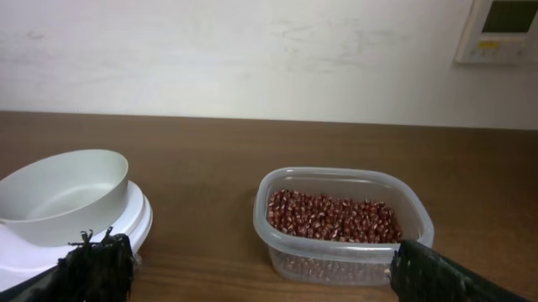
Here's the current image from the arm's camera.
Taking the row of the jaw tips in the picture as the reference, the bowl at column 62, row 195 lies above it.
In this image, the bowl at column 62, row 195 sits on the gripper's left.
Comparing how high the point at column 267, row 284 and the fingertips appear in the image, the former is lower.
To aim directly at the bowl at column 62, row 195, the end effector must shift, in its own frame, down.
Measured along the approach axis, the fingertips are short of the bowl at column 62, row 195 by 19.1 cm.
